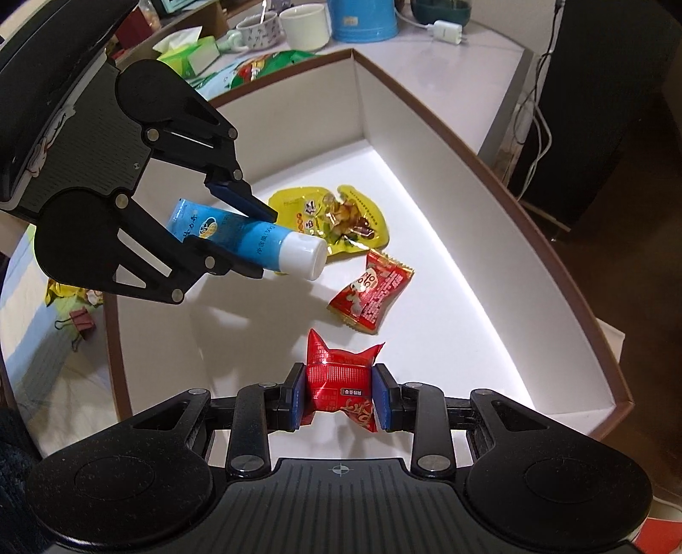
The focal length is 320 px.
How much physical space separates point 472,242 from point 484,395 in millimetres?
152

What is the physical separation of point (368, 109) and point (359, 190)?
8.5 centimetres

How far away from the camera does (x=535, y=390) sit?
19.8 centimetres

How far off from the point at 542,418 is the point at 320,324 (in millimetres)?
206

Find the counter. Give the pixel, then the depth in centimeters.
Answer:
(478, 60), 40.1 centimeters

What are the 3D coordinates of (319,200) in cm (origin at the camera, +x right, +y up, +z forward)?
(-2.0, 8.7, 28.3)

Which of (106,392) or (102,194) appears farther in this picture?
(106,392)

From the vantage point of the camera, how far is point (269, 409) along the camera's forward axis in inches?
3.69

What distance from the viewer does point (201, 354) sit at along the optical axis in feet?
0.874

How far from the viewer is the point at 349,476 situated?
5.5 cm

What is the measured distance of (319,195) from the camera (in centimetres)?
28.5

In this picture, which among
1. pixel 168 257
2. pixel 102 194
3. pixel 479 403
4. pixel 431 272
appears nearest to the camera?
pixel 479 403

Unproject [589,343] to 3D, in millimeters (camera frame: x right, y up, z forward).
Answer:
(126, -24, 124)

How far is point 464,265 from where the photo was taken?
24.4 cm

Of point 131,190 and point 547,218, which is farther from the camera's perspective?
point 547,218

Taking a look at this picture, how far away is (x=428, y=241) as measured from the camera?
10.79 inches

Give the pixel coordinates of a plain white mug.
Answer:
(305, 26)

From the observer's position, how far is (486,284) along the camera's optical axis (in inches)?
8.68

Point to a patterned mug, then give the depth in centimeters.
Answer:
[258,32], 45.0 centimeters

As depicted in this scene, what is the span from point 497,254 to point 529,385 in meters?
0.106
